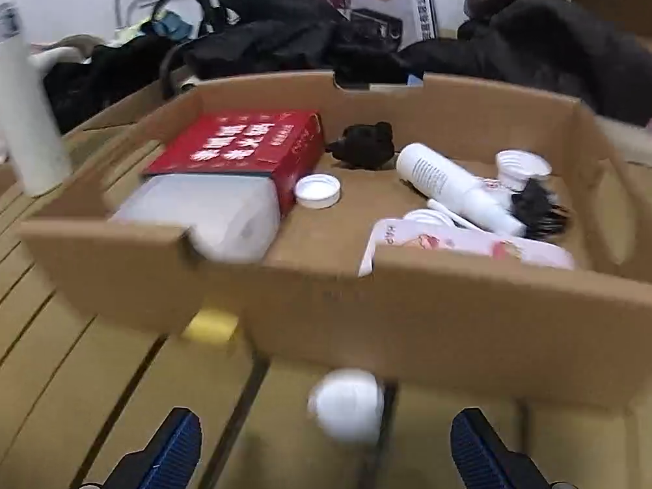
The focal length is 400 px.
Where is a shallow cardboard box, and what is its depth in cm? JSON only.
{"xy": [462, 314], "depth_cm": 12.6}
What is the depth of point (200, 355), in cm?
18.9
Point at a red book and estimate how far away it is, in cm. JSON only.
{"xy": [236, 141], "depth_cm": 26.6}
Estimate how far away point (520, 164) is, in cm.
25.1
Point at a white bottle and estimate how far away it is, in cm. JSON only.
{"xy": [453, 183], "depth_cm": 22.6}
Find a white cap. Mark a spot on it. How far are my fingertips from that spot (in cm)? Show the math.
Where the fingertips would meet: at (328, 414), depth ≈ 12.9 cm
White cap: at (316, 190), depth ≈ 25.5 cm
Forward = object depth - fingertip depth = 25.5 - 12.9 = 12.6 cm
Right of the fingertips ≈ -0.6 cm
Down from the fingertips ≈ -11.1 cm
Total distance = sqrt(forward^2 + right^2 + down^2) = sqrt(12.6^2 + (-0.6)^2 + (-11.1)^2) = 16.8 cm
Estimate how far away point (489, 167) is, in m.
0.279
